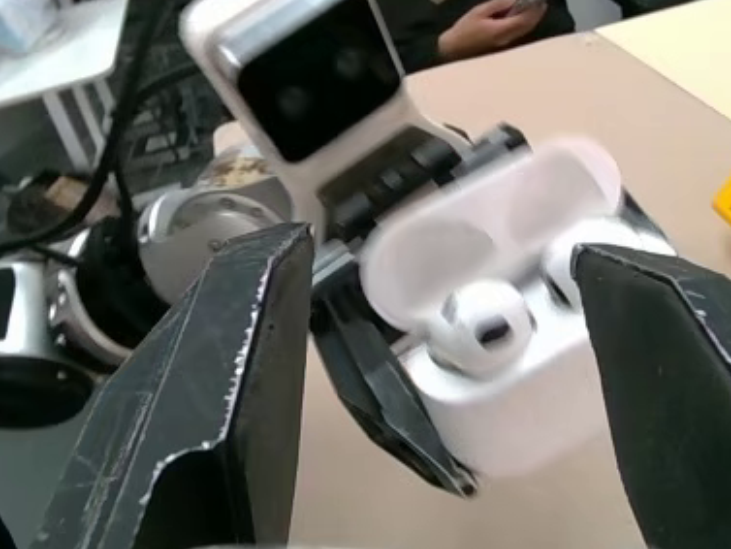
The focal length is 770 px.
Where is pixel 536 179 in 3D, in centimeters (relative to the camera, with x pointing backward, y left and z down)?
(-13.8, -3.1, -1.8)

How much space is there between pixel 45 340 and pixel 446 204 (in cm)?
24.9

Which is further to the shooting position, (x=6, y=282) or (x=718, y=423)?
(x=6, y=282)

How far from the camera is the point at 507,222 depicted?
5.43 inches

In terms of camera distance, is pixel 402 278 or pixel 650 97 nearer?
pixel 402 278

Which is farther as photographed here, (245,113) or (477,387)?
(245,113)

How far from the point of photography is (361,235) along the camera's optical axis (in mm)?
198

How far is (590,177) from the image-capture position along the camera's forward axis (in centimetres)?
13.7

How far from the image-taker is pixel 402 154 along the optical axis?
206mm

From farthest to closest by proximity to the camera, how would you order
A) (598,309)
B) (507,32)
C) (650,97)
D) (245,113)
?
1. (507,32)
2. (650,97)
3. (245,113)
4. (598,309)

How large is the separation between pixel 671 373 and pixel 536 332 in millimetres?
60

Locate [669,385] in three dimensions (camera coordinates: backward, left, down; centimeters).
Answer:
(-7.5, -3.0, 1.1)

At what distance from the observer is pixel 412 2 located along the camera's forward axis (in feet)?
0.662

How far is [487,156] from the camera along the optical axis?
7.71 inches

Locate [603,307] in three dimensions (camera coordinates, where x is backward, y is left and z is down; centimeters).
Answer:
(-9.2, -2.9, 0.4)

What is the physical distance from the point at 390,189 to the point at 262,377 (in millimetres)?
134

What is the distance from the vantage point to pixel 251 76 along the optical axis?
178 mm

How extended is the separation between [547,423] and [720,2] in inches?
28.24

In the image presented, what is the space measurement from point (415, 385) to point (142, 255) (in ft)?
0.657

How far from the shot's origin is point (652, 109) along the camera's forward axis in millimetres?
579

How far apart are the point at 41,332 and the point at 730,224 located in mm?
347

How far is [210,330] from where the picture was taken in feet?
0.224

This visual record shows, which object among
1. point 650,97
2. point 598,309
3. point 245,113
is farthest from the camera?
point 650,97
